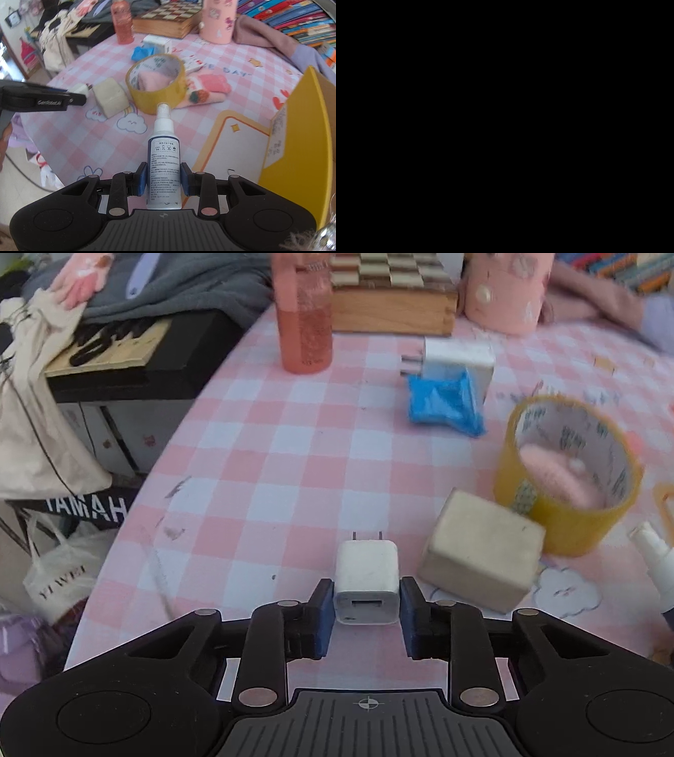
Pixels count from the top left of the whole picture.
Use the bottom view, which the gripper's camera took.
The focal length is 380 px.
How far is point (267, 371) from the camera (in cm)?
29.2
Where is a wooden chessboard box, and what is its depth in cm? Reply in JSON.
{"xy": [389, 288], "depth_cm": 30.5}
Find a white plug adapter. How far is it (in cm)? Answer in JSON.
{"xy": [458, 357], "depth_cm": 24.3}
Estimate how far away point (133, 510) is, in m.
0.202
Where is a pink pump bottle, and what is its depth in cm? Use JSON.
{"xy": [304, 298], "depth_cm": 23.6}
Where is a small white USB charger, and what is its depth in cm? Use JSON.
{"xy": [367, 582], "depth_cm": 13.3}
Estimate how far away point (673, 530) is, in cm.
20.8
